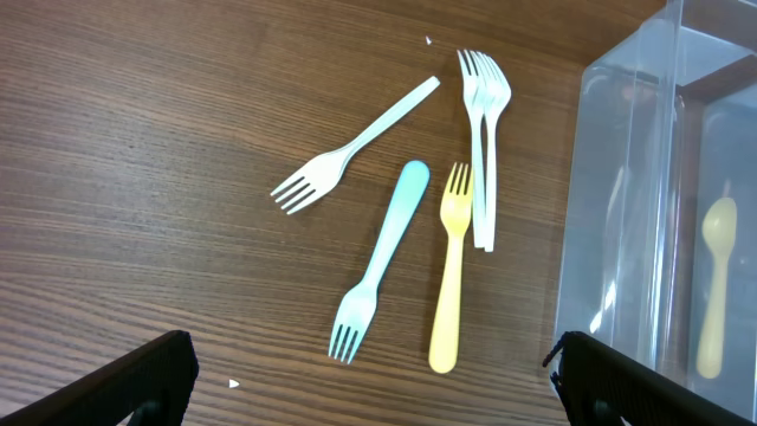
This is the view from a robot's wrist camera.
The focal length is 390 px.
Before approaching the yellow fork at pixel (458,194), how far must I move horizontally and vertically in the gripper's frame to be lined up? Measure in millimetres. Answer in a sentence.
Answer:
To center the yellow fork at pixel (458,194) on the tool axis, the gripper moves 63 mm to the right and 49 mm down.
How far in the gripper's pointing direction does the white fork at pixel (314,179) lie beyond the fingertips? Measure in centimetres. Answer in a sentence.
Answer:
The approach-axis offset between the TCP and the white fork at pixel (314,179) is 19.6 cm.
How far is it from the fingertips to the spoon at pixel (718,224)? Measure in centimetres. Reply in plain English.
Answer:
Straight-line range from the fingertips to the spoon at pixel (718,224): 41.2 cm.
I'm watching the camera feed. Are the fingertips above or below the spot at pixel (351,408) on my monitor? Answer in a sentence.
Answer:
The fingertips appear above the spot at pixel (351,408) in the image.
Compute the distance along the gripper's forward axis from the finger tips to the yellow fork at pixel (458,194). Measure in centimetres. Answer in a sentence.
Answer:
Counting only the direction the gripper points, the yellow fork at pixel (458,194) is ahead of the jaw tips by 21.1 cm.
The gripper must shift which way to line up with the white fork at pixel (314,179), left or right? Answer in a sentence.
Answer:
The white fork at pixel (314,179) is positioned to the gripper's left.
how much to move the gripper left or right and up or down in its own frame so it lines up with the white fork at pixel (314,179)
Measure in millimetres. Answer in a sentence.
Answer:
Aligning the claw with the white fork at pixel (314,179) in gripper coordinates takes 48 mm to the left and 30 mm down.
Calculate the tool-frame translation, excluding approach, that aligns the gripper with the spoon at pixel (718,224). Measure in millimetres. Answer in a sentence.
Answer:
To line the gripper up with the spoon at pixel (718,224) in its own frame, it should move 318 mm to the right and 93 mm down.
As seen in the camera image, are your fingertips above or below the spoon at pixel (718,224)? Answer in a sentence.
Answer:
In the camera image, the fingertips are below the spoon at pixel (718,224).
